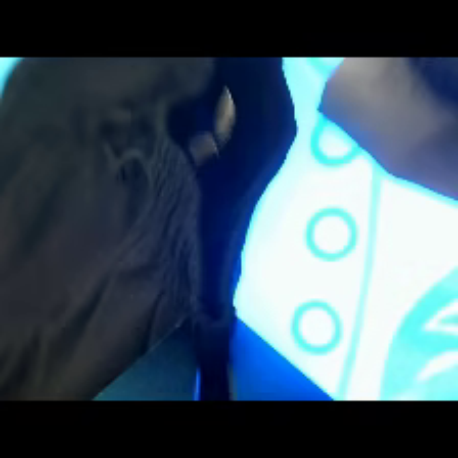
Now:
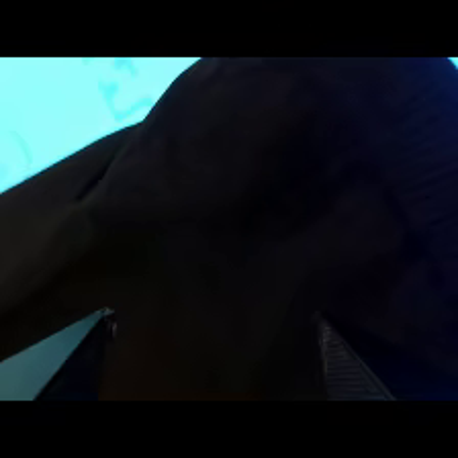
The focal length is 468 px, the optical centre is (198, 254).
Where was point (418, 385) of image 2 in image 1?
on the gripper
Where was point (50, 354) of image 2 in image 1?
on the gripper
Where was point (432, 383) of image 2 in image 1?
on the gripper
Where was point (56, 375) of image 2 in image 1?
on the gripper
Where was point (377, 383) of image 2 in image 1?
on the gripper
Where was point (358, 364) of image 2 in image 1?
on the gripper
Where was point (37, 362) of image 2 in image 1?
on the gripper
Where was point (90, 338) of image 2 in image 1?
on the gripper
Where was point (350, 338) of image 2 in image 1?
on the gripper
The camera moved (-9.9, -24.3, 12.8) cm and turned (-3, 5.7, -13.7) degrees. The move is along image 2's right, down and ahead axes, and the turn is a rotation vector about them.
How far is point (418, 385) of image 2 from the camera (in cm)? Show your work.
In image 1: it moves with the camera, so can't triangulate
Depth by eye: about 10.9 cm
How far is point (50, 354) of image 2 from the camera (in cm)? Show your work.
In image 1: it moves with the camera, so can't triangulate
Depth by eye: about 12.7 cm
